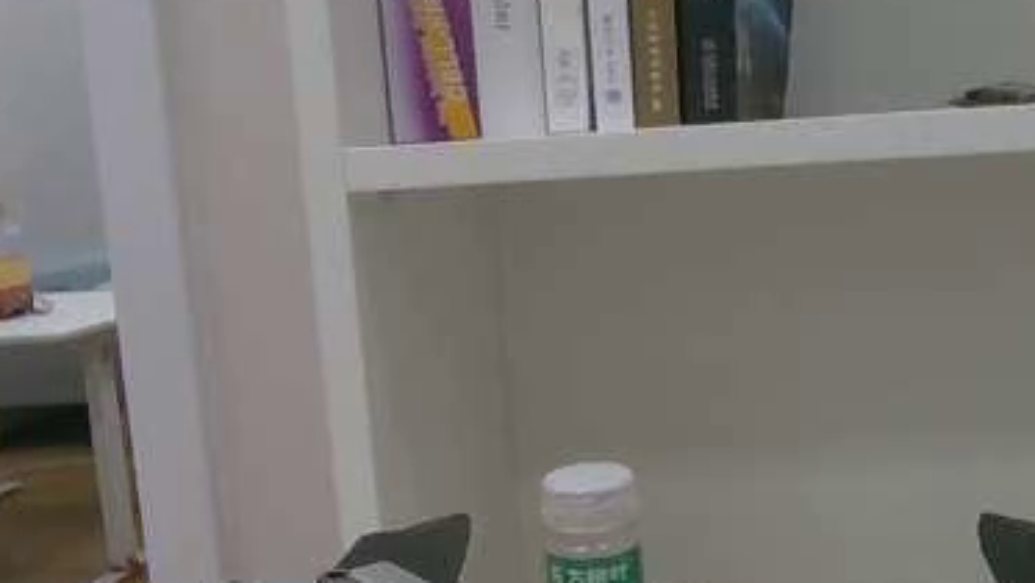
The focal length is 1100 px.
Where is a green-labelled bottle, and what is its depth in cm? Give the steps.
Pixel: (589, 545)
Edges: (545, 546), (636, 538)
Span in the image = sqrt((636 - 545)**2 + (546 - 538)**2) = 91 px
Physical span ~ 3.8 cm
Depth = focal length * physical span / span in the image = 1100 * 3.8 / 91 = 45.9 cm
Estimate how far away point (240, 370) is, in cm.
73.1
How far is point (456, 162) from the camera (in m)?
0.45
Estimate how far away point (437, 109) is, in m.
0.50
